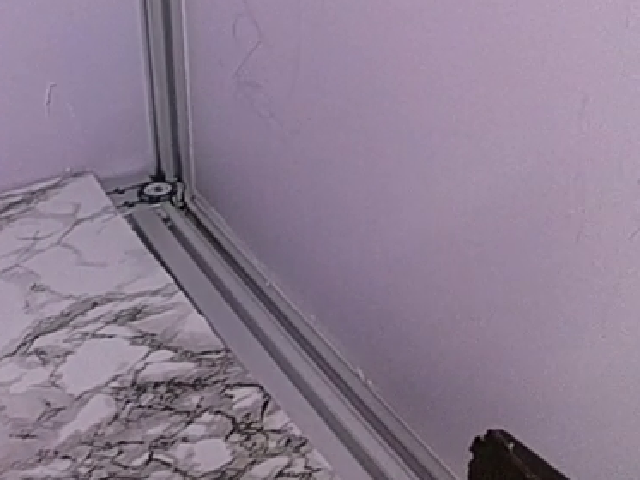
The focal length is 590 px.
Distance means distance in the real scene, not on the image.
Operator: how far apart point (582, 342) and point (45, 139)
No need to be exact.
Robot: 48 cm
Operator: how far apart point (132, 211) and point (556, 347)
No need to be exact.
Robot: 39 cm
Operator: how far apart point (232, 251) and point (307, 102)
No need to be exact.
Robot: 18 cm
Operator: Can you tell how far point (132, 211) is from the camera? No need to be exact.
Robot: 52 cm
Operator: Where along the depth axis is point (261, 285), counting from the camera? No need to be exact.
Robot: 47 cm
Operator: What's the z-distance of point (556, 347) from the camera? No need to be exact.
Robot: 26 cm
